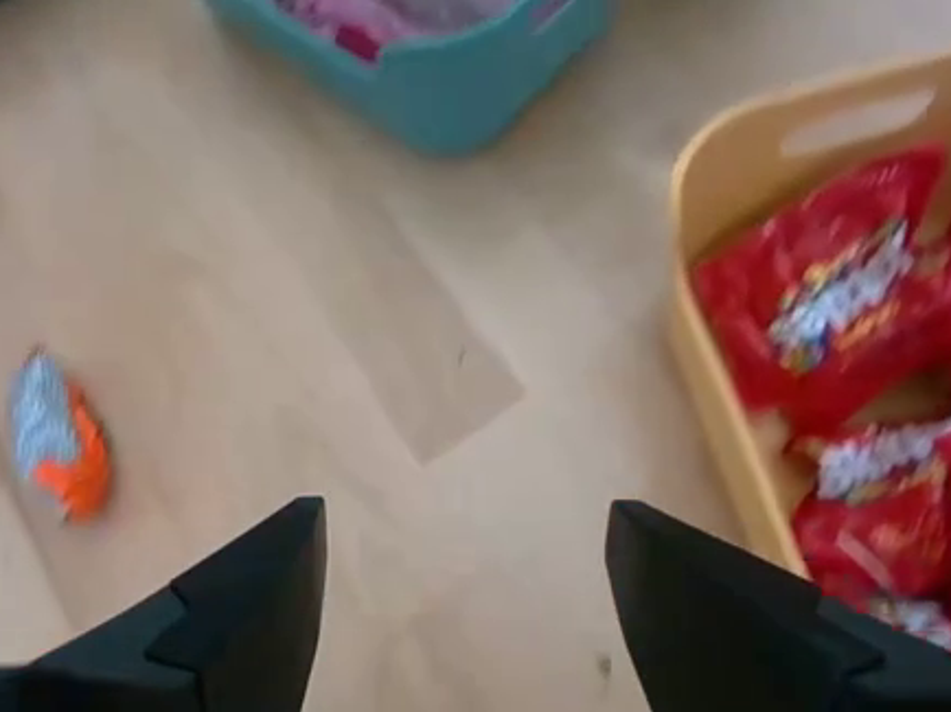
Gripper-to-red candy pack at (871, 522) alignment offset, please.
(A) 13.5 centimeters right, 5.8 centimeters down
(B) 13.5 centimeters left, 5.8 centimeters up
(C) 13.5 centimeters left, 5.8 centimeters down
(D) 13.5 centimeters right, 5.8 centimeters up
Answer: A
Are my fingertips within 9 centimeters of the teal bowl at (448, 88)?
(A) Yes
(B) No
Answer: B
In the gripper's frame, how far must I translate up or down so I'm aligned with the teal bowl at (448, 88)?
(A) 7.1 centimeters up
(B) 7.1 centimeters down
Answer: A
